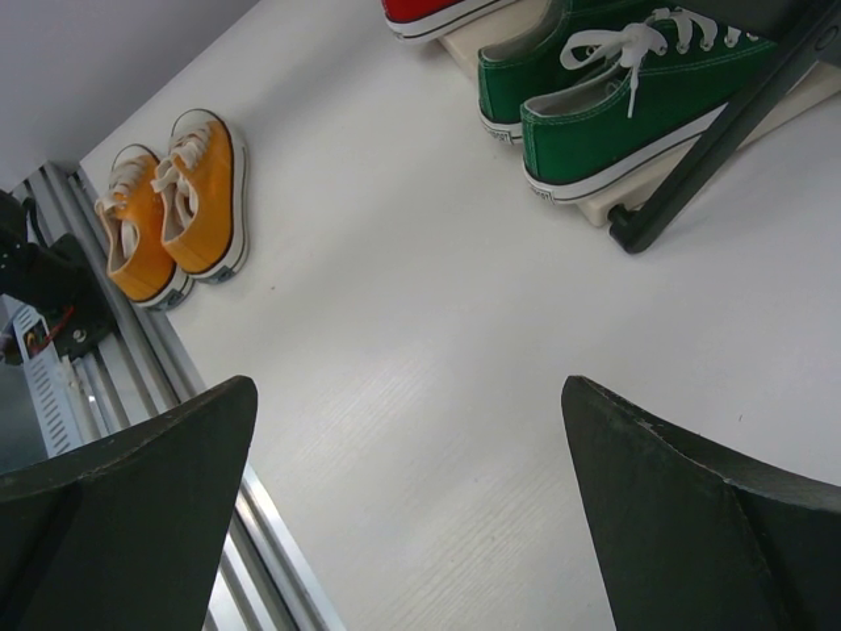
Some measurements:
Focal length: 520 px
Cutting away the image from the bottom up, is the red shoe at (415, 20) gone before the orange shoe at (200, 183)?
no
Should someone behind the camera, looking the same way, grab the orange shoe at (200, 183) with their left or right hand if they want to reach across their body?
right
If the image were rotated 180 degrees, which side of the red shoe at (415, 20) would the orange shoe at (200, 183) be on, left or right?
right
Scanning this photo from bottom to top, which do you reach first, the orange shoe at (200, 183) or the red shoe at (415, 20)?
the orange shoe
